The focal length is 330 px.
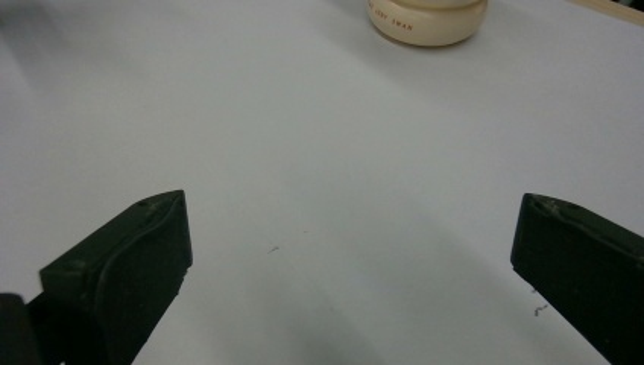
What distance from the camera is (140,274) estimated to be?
0.212 feet

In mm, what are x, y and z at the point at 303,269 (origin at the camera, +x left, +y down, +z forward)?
(9, 44, 167)

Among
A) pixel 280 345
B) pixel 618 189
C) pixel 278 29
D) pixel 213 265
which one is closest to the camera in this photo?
pixel 280 345

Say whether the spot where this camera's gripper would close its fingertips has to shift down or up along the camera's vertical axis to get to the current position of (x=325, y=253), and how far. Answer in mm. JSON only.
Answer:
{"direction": "down", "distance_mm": 31}

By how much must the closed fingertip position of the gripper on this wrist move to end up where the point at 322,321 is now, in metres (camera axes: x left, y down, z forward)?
(0.008, 0.058, 0.040)

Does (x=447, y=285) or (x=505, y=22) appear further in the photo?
(x=505, y=22)

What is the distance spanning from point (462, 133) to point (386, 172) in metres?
0.065

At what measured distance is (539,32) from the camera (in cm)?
29.4

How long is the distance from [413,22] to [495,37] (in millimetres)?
87

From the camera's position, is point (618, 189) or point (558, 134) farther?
point (558, 134)

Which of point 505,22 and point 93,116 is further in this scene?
point 505,22

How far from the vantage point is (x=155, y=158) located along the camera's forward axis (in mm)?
208

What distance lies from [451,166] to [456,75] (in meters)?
0.094

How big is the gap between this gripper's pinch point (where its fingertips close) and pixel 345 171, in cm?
9.2

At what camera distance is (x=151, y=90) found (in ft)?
0.812

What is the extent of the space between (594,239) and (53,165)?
0.865 ft

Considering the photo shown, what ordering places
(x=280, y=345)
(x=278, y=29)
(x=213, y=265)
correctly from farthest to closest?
(x=278, y=29) → (x=213, y=265) → (x=280, y=345)

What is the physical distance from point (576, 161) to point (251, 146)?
20.8 centimetres

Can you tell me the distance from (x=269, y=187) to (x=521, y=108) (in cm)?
18.8

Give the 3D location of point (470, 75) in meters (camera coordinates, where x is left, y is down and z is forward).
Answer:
(-0.117, -0.084, 0.258)

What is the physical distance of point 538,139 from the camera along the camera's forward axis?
8.64 inches

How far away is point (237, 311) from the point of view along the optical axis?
155 mm

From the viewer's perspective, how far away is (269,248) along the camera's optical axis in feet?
0.569

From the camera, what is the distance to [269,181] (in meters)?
0.199

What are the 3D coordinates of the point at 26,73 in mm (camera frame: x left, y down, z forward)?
(233, -85, 259)

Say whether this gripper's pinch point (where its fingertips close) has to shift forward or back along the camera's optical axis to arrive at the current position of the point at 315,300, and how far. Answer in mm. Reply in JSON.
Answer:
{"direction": "forward", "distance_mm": 46}

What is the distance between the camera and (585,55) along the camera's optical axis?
273mm
